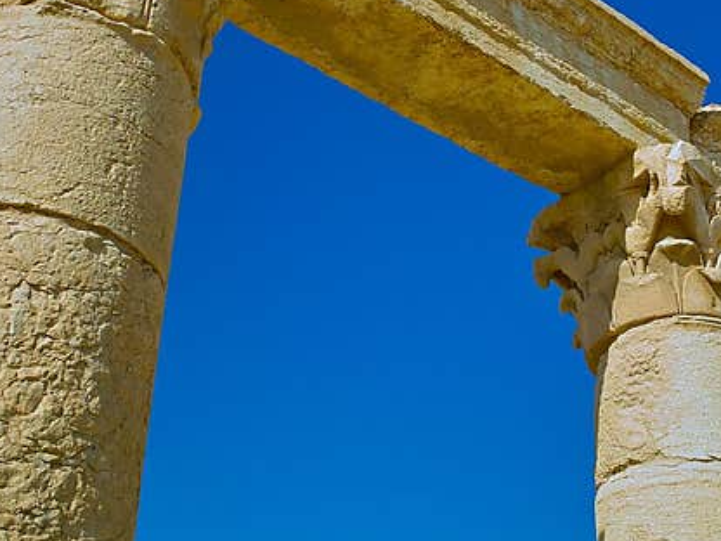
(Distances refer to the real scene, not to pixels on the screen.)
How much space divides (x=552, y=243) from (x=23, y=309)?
19.1ft

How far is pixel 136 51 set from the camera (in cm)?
568

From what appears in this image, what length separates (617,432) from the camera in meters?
8.46

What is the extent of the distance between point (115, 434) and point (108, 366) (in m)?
0.26

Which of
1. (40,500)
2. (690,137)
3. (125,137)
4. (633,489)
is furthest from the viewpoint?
(690,137)

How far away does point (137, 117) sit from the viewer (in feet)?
18.1

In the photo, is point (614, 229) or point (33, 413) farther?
point (614, 229)

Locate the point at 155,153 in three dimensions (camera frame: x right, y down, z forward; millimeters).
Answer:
(-896, -519, 5549)

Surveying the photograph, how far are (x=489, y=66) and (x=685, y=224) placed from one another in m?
1.91

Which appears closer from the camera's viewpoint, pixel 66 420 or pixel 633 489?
pixel 66 420

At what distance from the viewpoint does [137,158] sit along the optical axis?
5.43m

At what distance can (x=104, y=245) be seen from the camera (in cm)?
513

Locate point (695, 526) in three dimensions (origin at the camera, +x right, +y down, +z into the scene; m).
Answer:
(2.12, 1.62, 7.71)

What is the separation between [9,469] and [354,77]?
467 centimetres

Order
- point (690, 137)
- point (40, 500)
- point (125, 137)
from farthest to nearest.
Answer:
point (690, 137) → point (125, 137) → point (40, 500)

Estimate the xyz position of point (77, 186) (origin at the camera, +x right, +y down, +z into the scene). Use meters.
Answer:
(-1.14, -0.35, 5.15)

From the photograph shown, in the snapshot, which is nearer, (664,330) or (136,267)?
(136,267)

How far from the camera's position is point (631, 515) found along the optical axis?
8.06 meters

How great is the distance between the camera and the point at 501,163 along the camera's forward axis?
368 inches

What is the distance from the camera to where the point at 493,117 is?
8.86 meters

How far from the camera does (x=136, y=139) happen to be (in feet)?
17.9

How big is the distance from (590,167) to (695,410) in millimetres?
2180

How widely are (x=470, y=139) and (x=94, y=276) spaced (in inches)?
180
